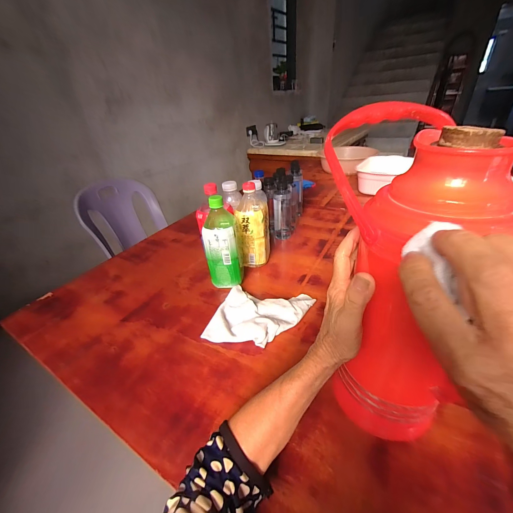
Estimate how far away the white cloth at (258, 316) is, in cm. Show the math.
Edge pixels: (201, 338), (315, 299)
Physical size ≈ 25.0 cm
Size in pixels = √((315 - 201)² + (338 - 299)²) = 120 px
Focal length ≈ 240 px
Distance from the camera = focal length × physical size / size in pixels = 240 × 25.0 / 120 = 50.0 cm
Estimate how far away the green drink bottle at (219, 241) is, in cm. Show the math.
Edge pixels: (212, 195), (228, 288)
Physical size ≈ 21.8 cm
Size in pixels = √((228 - 212)² + (288 - 195)²) = 94 px
Distance from the camera = focal length × physical size / size in pixels = 240 × 21.8 / 94 = 55.7 cm
